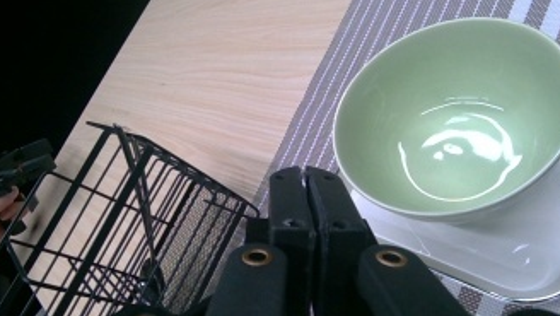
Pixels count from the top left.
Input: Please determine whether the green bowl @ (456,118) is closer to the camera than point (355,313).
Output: No.
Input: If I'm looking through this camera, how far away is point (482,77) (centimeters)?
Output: About 23.2 centimeters.
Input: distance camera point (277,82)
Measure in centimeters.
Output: About 40.0 centimeters.
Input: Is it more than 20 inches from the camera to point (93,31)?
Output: Yes.
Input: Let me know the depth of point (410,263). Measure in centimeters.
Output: About 6.9 centimeters.
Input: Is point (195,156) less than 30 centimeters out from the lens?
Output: No.
